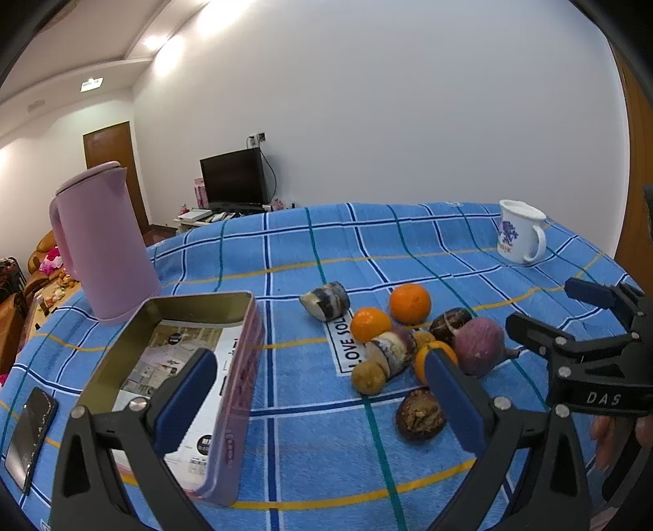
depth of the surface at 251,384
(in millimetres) about 196 mm
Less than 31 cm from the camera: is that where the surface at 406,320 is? yes
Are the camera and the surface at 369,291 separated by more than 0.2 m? yes
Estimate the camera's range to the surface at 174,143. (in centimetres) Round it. about 226 cm
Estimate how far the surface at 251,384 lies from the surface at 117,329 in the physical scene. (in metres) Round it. about 0.25 m
